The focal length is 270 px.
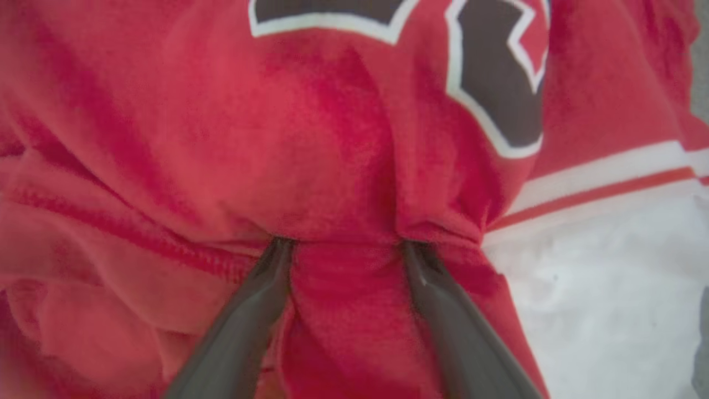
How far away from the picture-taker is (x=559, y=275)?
8.3cm

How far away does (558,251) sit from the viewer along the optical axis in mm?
82

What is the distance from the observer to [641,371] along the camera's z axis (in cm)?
8.6

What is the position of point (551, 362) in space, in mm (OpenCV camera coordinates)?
(65, 57, 85)

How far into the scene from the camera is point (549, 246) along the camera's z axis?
83 mm

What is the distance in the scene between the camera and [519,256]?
8.4 cm

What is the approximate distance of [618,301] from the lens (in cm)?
8.5

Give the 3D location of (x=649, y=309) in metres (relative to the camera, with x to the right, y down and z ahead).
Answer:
(0.101, 0.041, 0.086)

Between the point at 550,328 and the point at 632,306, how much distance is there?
0.031 meters

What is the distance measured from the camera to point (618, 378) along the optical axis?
0.283 ft

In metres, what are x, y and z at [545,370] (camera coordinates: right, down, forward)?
(0.063, 0.059, 0.085)

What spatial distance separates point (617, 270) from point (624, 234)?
0.012m

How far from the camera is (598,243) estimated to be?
0.083m

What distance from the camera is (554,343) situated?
85 mm
